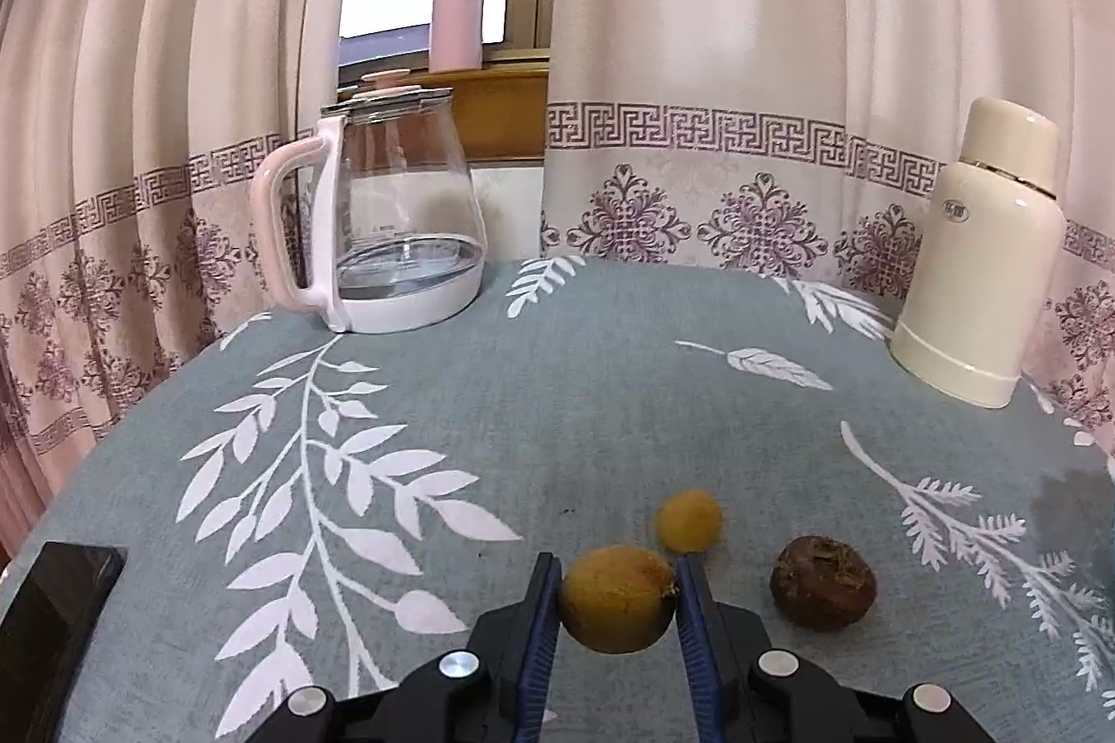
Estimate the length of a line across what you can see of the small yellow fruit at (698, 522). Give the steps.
True size ≈ 2.8 cm
Edge pixels: (654, 522), (723, 522)
Size in the image = 723 − 654 = 69 px
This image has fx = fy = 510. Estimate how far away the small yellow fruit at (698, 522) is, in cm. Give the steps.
Depth = focal length × true size / size in the image = 510 × 2.8 / 69 = 20.7 cm
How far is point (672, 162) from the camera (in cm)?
49.1
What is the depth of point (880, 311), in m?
0.46
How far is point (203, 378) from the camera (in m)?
0.28
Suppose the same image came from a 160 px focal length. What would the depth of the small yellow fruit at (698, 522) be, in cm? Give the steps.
Depth = focal length × true size / size in the image = 160 × 2.8 / 69 = 6.5 cm
